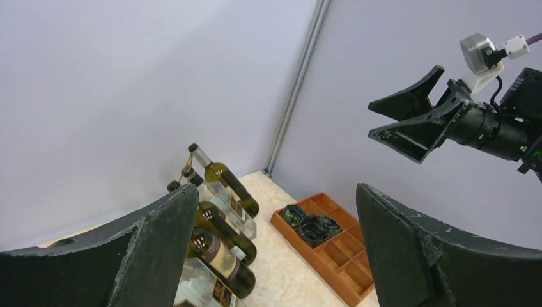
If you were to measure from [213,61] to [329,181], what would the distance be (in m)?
0.586

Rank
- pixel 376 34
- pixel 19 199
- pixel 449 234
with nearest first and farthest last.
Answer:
pixel 449 234
pixel 19 199
pixel 376 34

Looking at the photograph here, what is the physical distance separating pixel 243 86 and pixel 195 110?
173 millimetres

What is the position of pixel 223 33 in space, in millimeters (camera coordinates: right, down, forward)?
(-136, -312, 716)

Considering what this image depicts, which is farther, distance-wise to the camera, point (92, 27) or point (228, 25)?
point (228, 25)

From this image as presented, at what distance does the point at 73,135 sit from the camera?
0.582 m

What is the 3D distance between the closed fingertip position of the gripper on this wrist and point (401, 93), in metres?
0.379

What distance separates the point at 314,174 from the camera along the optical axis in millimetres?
1072

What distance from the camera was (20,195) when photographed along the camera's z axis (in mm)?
568

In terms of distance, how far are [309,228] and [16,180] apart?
722 mm

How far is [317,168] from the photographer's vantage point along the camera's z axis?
41.47 inches

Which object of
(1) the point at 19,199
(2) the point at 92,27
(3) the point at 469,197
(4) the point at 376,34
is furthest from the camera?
(4) the point at 376,34

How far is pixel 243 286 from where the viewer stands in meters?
0.626

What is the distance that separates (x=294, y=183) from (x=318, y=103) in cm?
35.0

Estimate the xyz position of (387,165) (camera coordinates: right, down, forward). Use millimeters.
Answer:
(354, 37, 870)

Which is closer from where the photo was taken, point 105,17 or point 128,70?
point 105,17

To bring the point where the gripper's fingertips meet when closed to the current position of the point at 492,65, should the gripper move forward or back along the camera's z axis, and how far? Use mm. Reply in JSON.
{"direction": "forward", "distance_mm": 185}

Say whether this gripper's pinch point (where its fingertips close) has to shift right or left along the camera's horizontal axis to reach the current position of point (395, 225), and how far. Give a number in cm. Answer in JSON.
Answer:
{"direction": "right", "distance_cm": 4.4}

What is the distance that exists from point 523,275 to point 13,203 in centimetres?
78.7

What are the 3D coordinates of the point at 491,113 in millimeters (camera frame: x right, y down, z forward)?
(298, -55, 377)

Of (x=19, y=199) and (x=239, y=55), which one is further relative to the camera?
(x=239, y=55)

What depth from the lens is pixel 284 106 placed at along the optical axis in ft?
3.516

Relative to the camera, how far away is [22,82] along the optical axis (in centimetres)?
47.9

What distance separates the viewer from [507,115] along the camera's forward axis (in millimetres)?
378

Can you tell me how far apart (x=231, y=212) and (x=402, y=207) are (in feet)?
2.115

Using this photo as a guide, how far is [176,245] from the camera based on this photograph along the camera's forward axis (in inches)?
4.70

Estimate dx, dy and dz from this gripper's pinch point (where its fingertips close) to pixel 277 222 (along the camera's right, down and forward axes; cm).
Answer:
(0.7, 19.9, 73.2)
